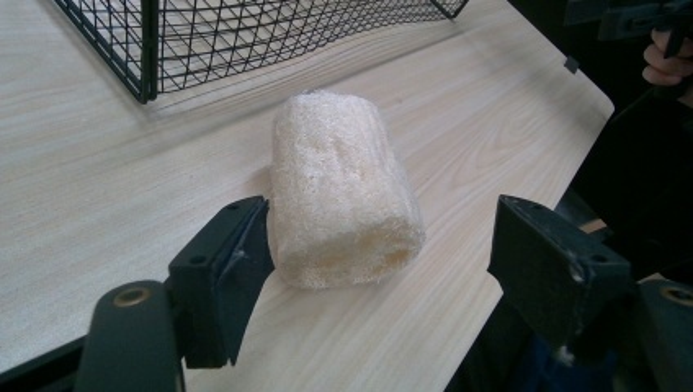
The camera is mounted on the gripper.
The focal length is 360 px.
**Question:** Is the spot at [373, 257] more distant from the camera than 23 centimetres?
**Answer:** no

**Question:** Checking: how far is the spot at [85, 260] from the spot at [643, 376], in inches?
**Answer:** around 6.8 inches

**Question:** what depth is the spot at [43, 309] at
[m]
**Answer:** around 0.126 metres

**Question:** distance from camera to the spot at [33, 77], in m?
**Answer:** around 0.166 metres

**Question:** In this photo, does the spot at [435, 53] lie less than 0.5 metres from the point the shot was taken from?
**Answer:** yes

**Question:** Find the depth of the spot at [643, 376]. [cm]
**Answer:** around 5.9 centimetres

